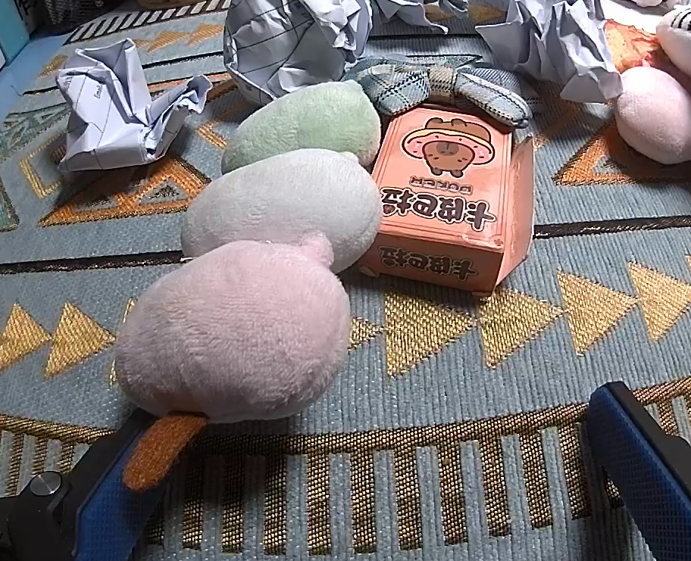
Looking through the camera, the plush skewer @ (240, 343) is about 82 mm away.
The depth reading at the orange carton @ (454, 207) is 123 mm.
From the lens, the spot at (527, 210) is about 124 mm away.
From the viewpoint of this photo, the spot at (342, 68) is 178 mm away.
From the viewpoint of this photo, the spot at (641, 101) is 139 mm away.
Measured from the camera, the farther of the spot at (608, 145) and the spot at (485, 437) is the spot at (608, 145).
